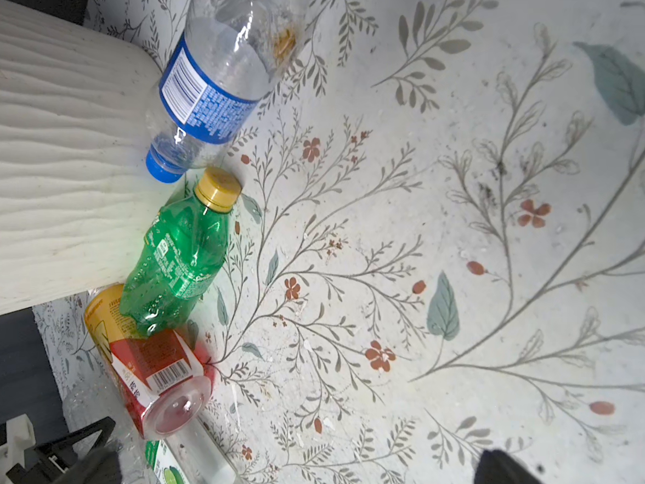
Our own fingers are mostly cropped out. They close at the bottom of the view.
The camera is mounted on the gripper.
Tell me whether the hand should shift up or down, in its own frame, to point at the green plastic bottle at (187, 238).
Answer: Down
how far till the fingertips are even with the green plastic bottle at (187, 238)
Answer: 197 mm
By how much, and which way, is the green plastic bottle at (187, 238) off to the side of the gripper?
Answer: Left: 82 mm
